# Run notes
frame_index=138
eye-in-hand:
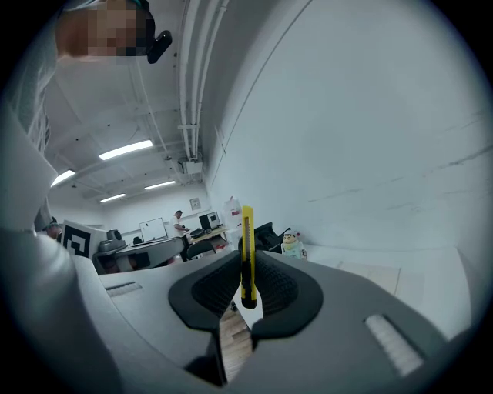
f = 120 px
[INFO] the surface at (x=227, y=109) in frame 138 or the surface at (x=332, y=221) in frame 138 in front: the surface at (x=332, y=221) in frame 138
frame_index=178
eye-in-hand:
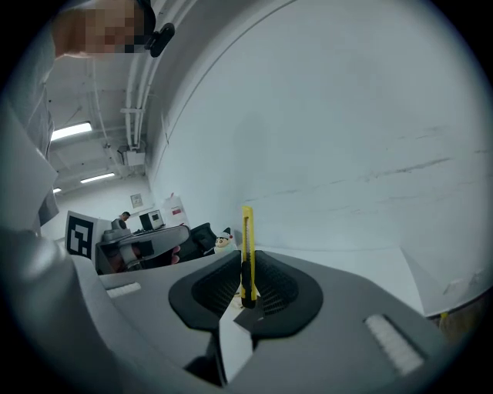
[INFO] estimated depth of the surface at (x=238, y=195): 0.75 meters
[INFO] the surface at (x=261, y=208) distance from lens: 0.65 meters
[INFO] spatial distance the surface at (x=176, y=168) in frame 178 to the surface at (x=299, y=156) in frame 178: 1.48 meters
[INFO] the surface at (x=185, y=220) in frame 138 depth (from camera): 4.88 meters
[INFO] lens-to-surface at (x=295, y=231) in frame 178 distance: 0.54 meters
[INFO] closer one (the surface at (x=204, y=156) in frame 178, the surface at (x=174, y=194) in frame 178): the surface at (x=204, y=156) in frame 178
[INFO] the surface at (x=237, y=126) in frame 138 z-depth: 1.28 meters
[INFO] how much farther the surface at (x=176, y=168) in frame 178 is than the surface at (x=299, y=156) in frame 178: 0.92 meters
